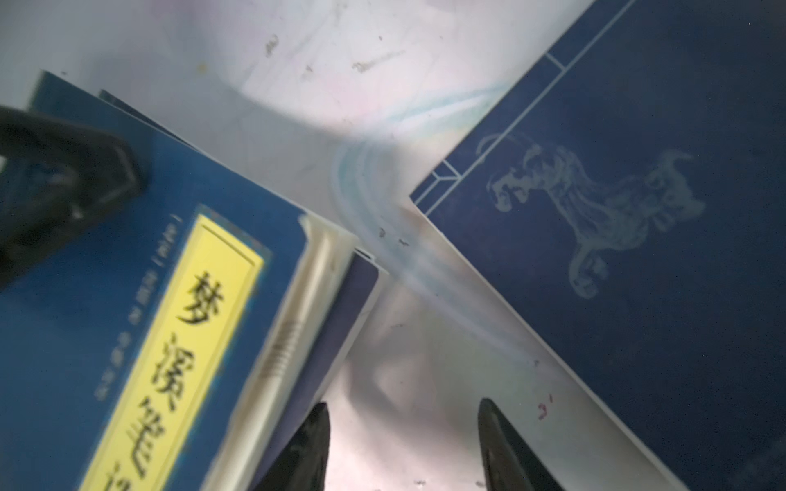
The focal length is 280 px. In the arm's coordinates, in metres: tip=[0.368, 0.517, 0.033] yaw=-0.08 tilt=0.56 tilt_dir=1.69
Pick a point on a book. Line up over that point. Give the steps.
Book: pixel (604, 198)
Going straight down, the gripper lands at: (398, 390)
Gap right in the image ~ 0.073 m
Gap up in the image ~ 0.068 m
Image right, in the arm's axes = (cos(yaw), sin(yaw)) = (cos(-0.08), sin(-0.08)) = (0.997, -0.080)
Image up, in the arm's axes = (-sin(yaw), cos(yaw)) = (0.080, 0.997)
Move = gap right * image right + gap up * image up = 0.073 * (0.997, -0.080) + 0.068 * (0.080, 0.997) = (0.078, 0.062) m
New position = tip + move = (0.368, 0.517) + (0.078, 0.062) = (0.446, 0.579) m
Distance to move = sqrt(0.078**2 + 0.062**2) = 0.100 m
Lined up already (within 0.02 m)? 0.100 >= 0.02, so no
